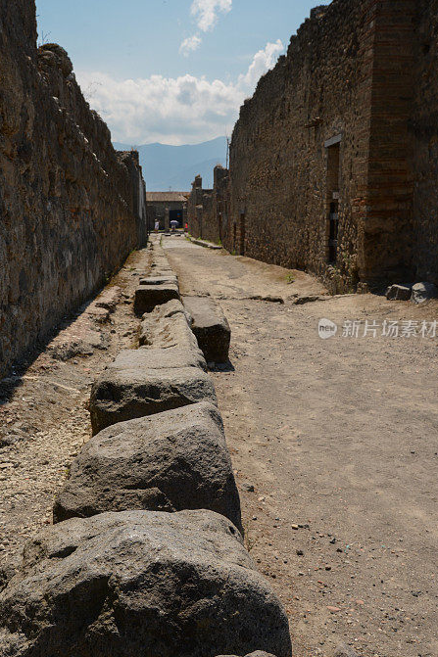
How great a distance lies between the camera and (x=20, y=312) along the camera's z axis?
11.5 ft

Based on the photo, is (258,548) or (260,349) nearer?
(258,548)

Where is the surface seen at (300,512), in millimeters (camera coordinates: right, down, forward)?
(378, 857, 2489)

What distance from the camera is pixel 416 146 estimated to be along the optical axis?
7547 millimetres

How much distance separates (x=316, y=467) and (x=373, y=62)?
6.68 m

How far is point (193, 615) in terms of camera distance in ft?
3.87

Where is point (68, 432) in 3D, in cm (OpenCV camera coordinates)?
(-80, 55, 281)

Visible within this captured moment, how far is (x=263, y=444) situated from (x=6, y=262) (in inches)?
75.0

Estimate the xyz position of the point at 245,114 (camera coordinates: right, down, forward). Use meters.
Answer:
(0.86, -7.00, 17.41)

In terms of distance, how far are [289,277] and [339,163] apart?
2.83 metres

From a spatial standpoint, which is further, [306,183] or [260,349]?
[306,183]

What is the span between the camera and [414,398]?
3.95 meters

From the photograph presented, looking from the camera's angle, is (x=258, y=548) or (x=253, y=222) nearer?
(x=258, y=548)

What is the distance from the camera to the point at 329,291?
9.58m

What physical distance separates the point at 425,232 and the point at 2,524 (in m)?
6.89

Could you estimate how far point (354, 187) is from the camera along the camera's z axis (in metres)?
8.41

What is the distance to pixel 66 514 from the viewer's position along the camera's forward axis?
178cm

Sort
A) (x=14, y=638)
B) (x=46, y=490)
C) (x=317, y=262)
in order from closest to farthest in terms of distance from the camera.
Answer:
1. (x=14, y=638)
2. (x=46, y=490)
3. (x=317, y=262)

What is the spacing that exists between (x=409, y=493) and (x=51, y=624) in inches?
76.1

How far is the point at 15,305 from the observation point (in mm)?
3407

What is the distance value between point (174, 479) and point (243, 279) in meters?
10.3

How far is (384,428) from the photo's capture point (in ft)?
11.2

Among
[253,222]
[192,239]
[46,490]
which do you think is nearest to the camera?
[46,490]
